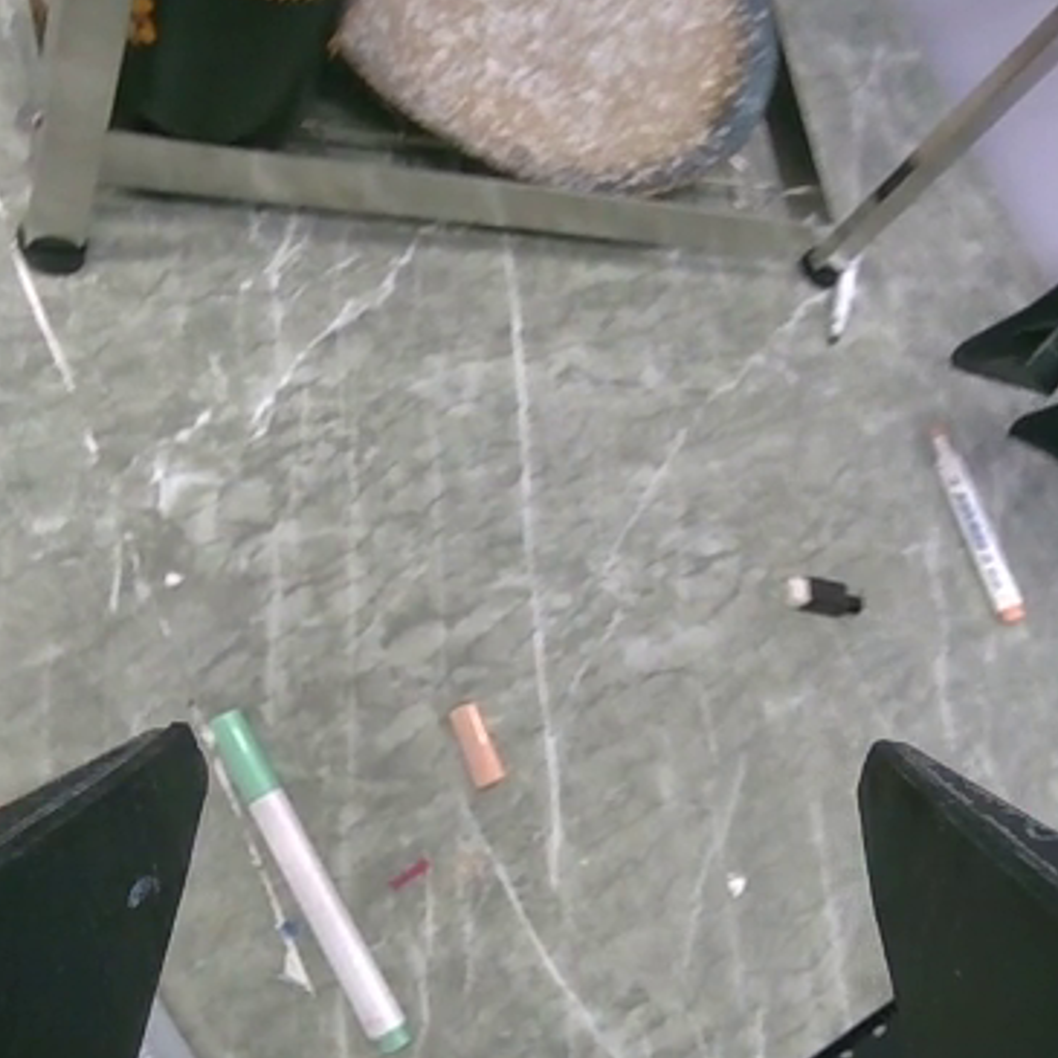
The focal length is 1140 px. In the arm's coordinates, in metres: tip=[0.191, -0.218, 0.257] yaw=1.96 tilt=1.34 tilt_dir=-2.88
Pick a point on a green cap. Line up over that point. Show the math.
Green cap: pixel (247, 766)
Where the gripper would land: (169, 975)
Error right in the image ≈ 0.013 m
Error up in the image ≈ 0.067 m
Image right, in the arm's axes = (cos(yaw), sin(yaw)) = (cos(1.96), sin(1.96)) = (-0.379, 0.925)
Image up, in the arm's axes = (-sin(yaw), cos(yaw)) = (-0.925, -0.379)
Move = error right × image right + error up × image up = 0.013 × (-0.379, 0.925) + 0.067 × (-0.925, -0.379) = (-0.067, -0.013) m
Goal = tip + move = (0.191, -0.218) + (-0.067, -0.013) = (0.124, -0.231) m
Distance to move = √((-0.067)² + (-0.013)²) = 0.068 m
Lined up already (within 0.02 m)? 0.068 ≥ 0.02, so no
